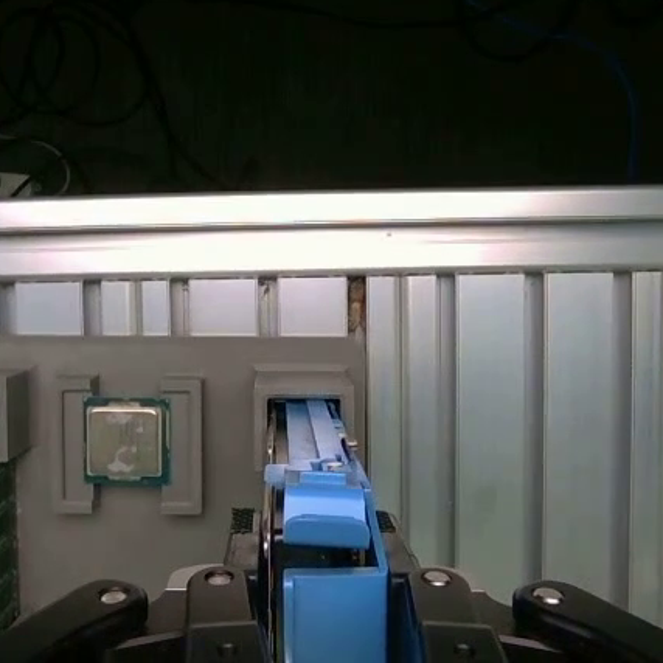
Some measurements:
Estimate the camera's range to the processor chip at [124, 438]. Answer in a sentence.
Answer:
Its depth is about 25.9 cm.
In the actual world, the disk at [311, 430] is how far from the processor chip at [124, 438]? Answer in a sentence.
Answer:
The distance is about 10.1 cm.
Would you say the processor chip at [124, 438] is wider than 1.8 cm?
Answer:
yes
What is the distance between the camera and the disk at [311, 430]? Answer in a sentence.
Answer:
Its depth is about 19.5 cm.
